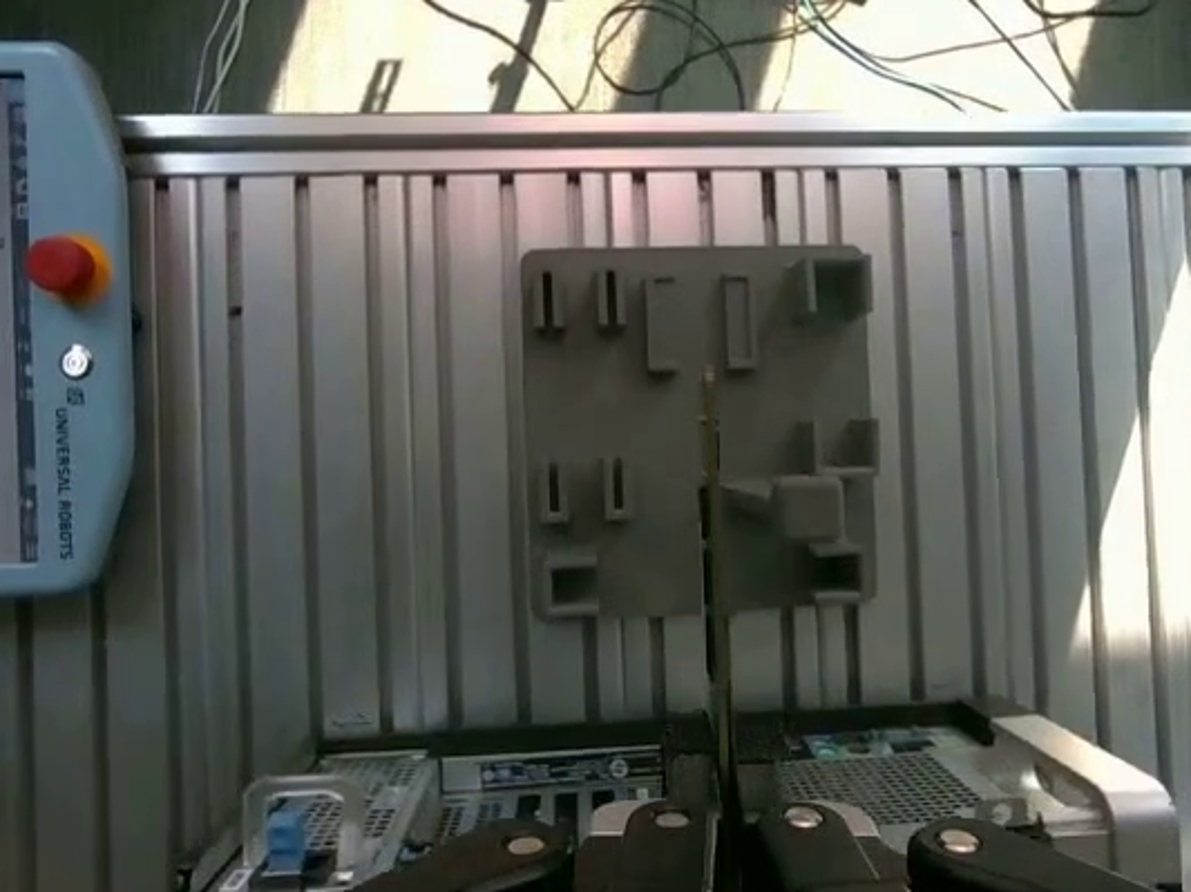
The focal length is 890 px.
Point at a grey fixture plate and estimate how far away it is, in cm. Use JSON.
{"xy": [624, 410], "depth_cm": 52.4}
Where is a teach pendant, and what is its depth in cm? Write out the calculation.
Location: (18, 318)
Opposite edges: (43, 43), (43, 593)
Size in pixels = 593 - 43 = 550 px
True size ≈ 29.3 cm
Distance = focal length * true size / size in pixels = 890 * 29.3 / 550 = 47.4 cm
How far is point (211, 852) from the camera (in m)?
0.353
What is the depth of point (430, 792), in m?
0.460
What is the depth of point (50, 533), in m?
0.463
